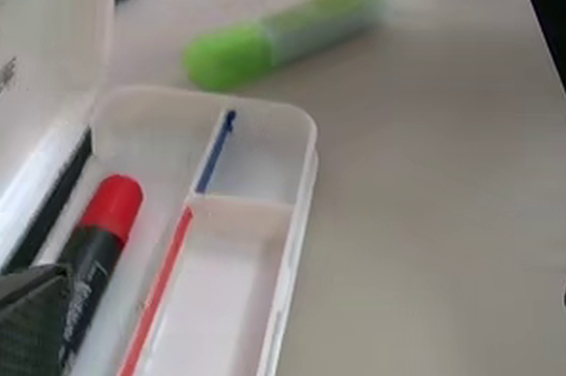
Does the green marker have a width larger than 5 centimeters? Reply YES or NO.
Answer:
NO.
